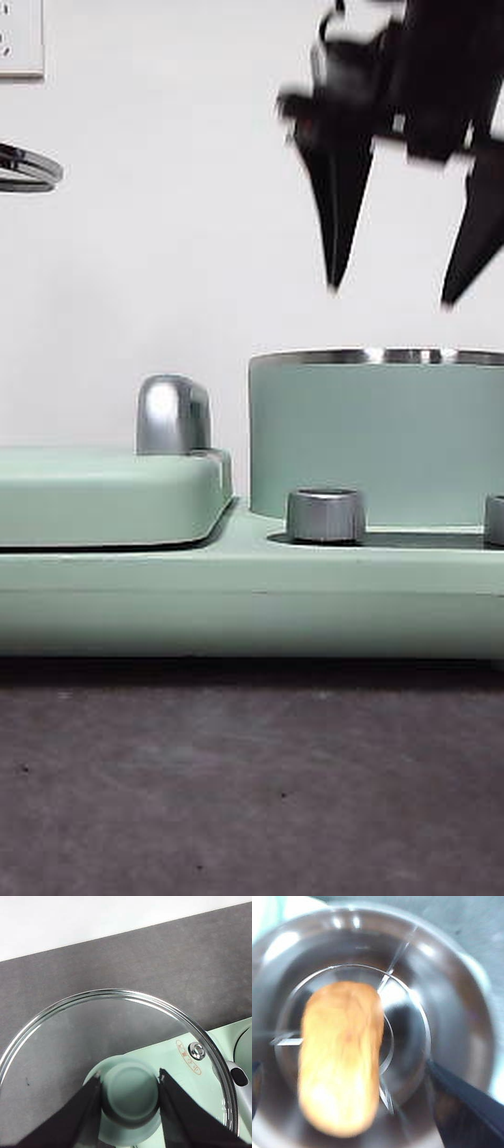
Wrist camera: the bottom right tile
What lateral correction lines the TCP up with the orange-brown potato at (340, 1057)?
0.1 inches left.
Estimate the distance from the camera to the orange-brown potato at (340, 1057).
6.3 inches.
